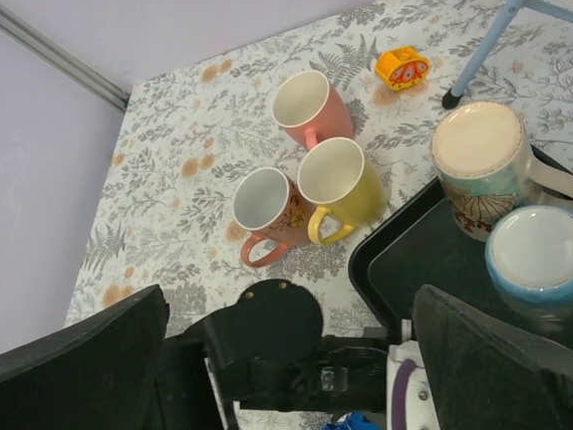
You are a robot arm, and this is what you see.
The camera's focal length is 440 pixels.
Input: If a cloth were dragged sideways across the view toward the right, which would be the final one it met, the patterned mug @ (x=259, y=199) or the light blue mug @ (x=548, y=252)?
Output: the light blue mug
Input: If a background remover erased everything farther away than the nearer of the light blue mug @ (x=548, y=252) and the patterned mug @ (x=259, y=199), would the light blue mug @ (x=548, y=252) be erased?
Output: no
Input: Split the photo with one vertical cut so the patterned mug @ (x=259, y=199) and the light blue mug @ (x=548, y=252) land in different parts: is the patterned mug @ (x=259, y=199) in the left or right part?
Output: left
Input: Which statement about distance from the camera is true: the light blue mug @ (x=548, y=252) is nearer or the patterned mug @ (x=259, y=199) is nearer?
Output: the light blue mug is nearer
